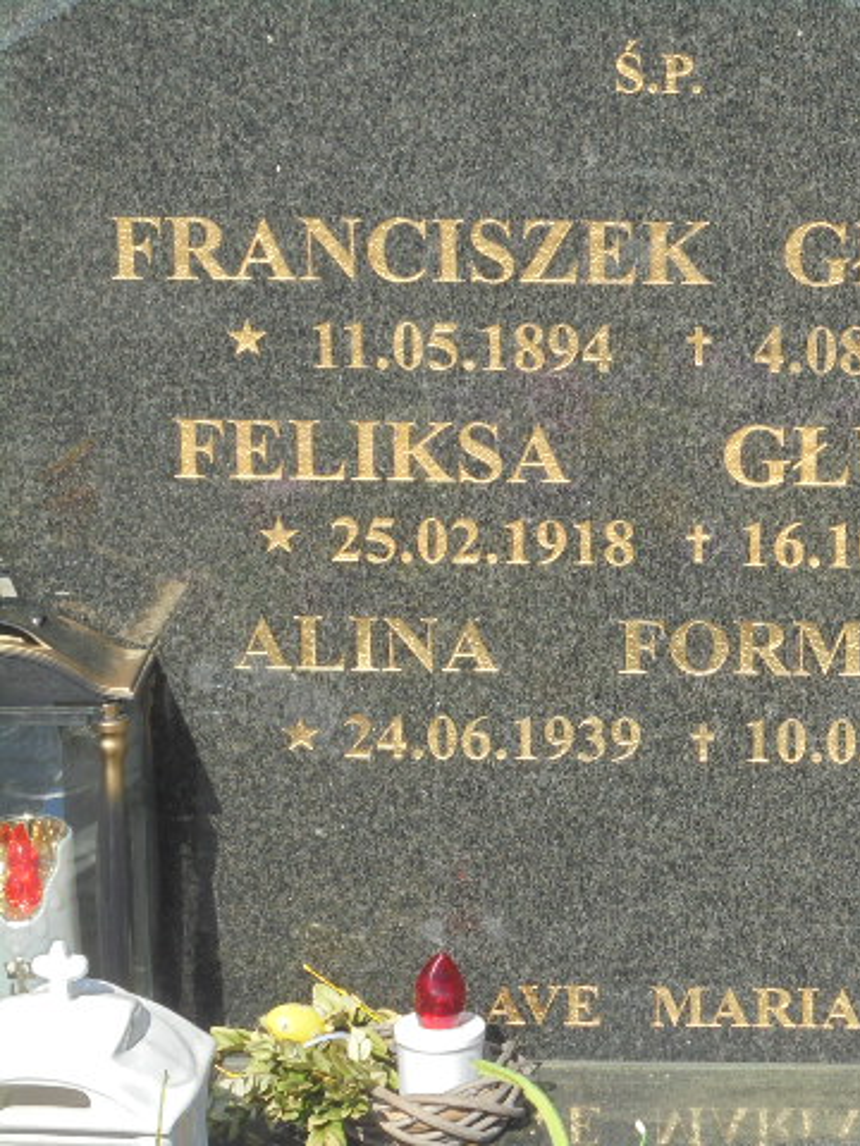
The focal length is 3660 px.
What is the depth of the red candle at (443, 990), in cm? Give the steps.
Endpoints: (440, 951), (440, 1029)
Physical size ≈ 4.8 cm
Size in pixels = 1029 − 951 = 78 px
Distance from the camera = focal length × physical size ÷ size in pixels = 3660 × 4.8 ÷ 78 = 225.2 cm
